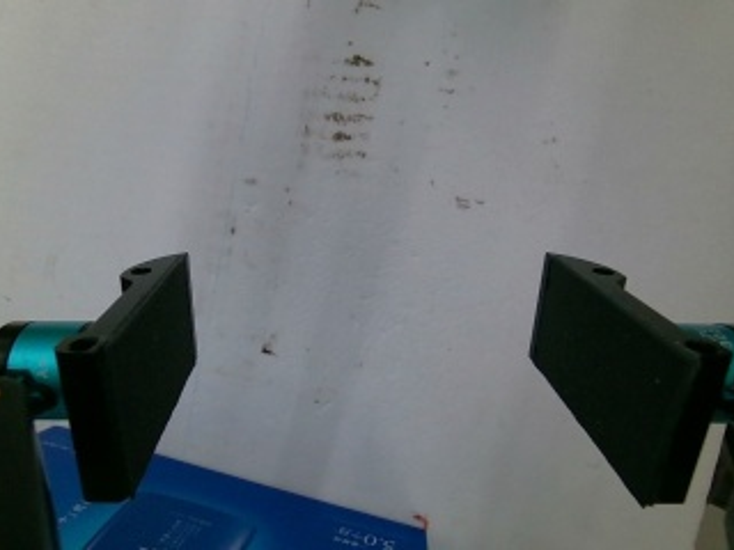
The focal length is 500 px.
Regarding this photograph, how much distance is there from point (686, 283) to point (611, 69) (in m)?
0.124

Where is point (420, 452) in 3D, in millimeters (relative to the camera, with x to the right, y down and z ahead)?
(31, 104, 293)

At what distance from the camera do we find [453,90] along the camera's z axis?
290mm

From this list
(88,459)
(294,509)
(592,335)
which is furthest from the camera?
(294,509)

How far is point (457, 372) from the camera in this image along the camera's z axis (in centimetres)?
29.2

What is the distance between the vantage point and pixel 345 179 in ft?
0.962

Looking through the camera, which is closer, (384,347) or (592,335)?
(592,335)

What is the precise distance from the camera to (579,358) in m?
0.099

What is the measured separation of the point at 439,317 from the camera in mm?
292

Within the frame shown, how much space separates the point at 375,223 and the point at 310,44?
0.114 metres

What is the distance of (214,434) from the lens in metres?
0.299

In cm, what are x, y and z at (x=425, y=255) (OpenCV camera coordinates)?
(3.3, -1.1, 29.2)

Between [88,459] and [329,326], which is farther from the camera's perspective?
[329,326]

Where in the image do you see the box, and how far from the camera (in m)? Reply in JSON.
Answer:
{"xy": [214, 516], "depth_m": 0.263}

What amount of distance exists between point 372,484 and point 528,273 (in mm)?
152

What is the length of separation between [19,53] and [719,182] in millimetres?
427

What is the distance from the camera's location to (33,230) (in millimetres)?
303

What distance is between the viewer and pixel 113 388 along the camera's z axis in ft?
0.216
